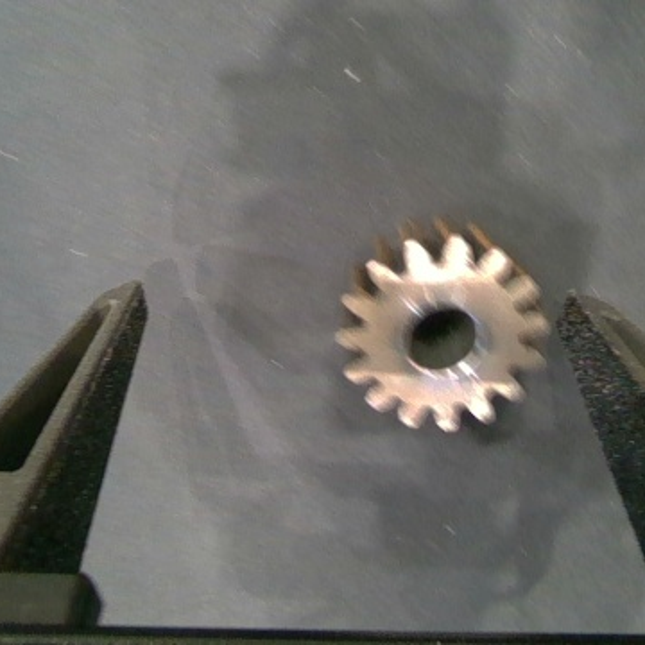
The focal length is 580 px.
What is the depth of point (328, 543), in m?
0.17
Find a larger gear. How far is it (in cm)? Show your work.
Position in the image: (445, 337)
Edges: (370, 404), (512, 262)
Size in the image = sqrt((512 - 370)**2 + (404 - 262)**2) = 201 px
Actual size ~ 4.1 cm
Depth = focal length * actual size / size in the image = 580 * 4.1 / 201 = 11.8 cm
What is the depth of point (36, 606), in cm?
6.0
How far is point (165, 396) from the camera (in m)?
0.16
